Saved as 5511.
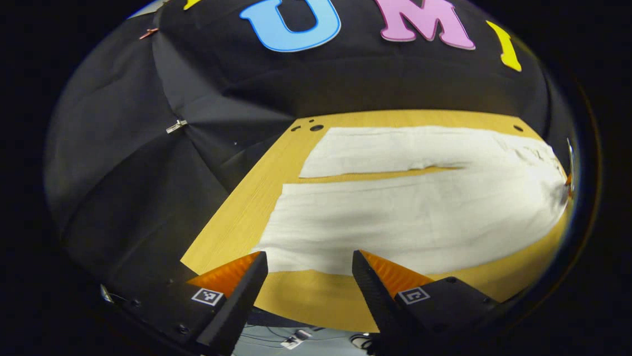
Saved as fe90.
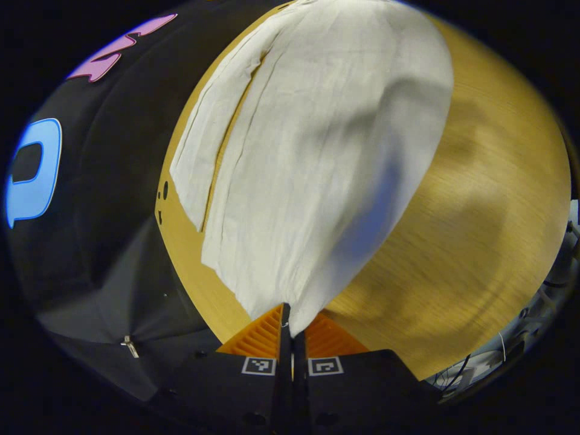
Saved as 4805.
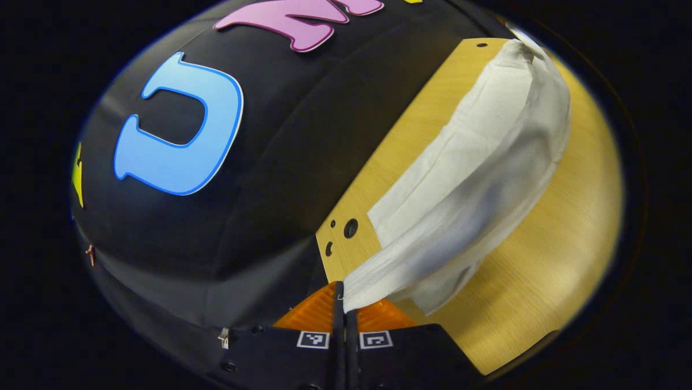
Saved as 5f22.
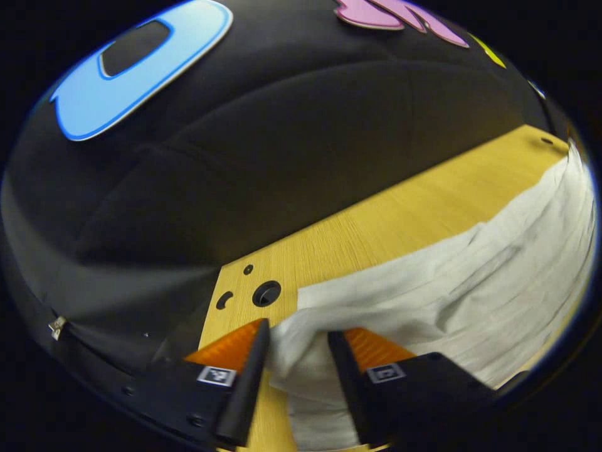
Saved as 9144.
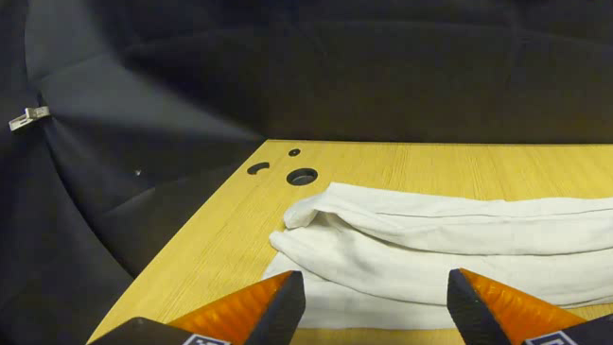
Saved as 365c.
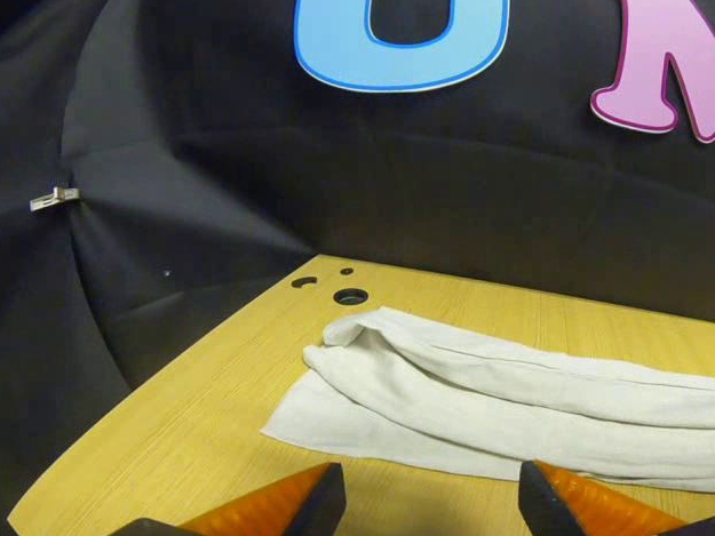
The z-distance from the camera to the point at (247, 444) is 31 centimetres.
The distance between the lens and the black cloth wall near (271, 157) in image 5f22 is 26 centimetres.
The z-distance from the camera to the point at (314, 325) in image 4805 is 7 centimetres.
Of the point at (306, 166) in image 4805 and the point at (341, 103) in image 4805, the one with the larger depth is the point at (306, 166) in image 4805.
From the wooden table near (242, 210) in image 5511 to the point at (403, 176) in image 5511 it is 38 centimetres.
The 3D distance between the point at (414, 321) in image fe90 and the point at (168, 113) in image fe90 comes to 71 centimetres.
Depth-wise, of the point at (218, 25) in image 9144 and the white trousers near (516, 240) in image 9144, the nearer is the white trousers near (516, 240) in image 9144.
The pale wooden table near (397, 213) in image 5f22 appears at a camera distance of 31 centimetres.
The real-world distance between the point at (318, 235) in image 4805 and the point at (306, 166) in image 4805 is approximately 29 centimetres.
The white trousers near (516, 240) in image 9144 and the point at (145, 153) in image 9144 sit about 72 centimetres from each other.
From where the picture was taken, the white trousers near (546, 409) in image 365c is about 31 centimetres away.
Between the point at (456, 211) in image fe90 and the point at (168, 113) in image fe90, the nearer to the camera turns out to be the point at (456, 211) in image fe90.
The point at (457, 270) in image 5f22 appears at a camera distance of 16 centimetres.
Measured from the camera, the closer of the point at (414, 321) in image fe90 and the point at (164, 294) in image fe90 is the point at (414, 321) in image fe90.
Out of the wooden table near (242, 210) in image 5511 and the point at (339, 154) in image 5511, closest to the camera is the wooden table near (242, 210) in image 5511.
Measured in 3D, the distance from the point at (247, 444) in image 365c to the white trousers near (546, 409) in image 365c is 31 centimetres.
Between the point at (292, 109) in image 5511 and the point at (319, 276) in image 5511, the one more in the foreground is the point at (319, 276) in image 5511.
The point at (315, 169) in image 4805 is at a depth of 46 centimetres.
